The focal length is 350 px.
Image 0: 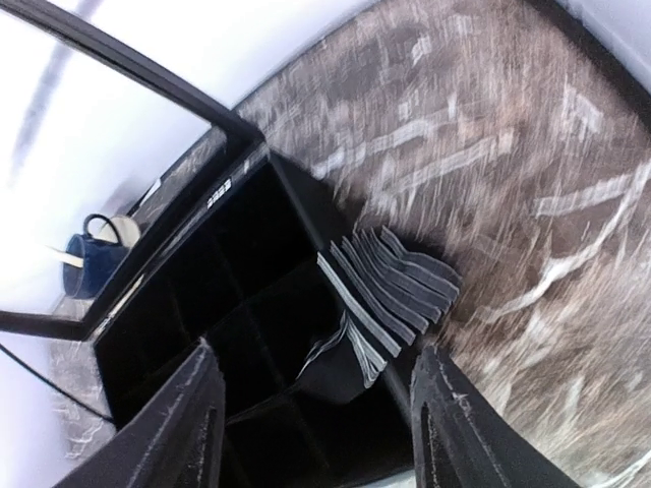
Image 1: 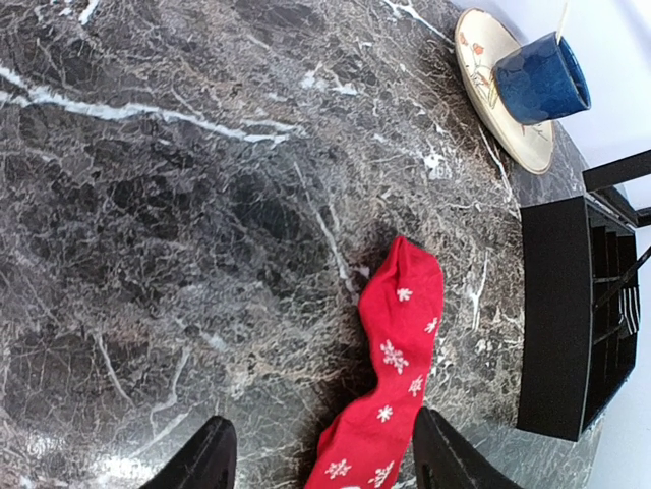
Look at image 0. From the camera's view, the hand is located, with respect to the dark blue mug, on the right.
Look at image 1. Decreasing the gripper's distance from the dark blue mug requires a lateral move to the right.
